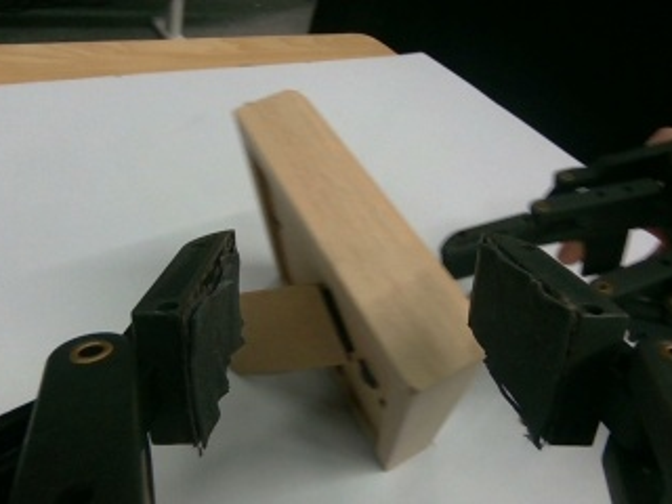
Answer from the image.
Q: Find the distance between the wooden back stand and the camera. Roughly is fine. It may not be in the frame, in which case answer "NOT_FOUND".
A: About 18 centimeters
